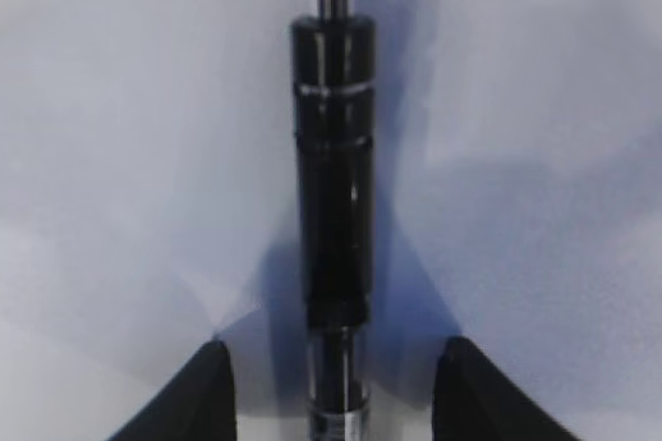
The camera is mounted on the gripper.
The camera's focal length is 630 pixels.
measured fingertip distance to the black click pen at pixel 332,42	63 mm
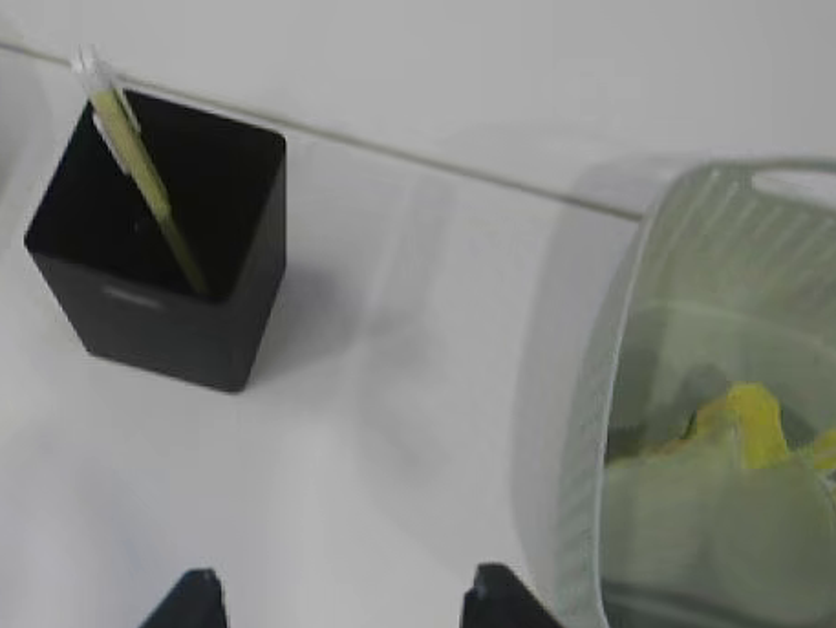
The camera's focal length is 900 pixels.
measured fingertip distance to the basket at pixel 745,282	346 mm
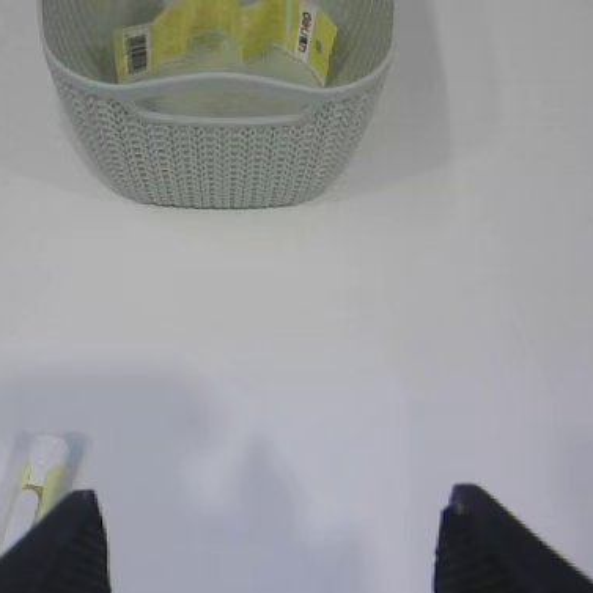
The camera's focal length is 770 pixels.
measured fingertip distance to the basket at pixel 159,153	248 mm
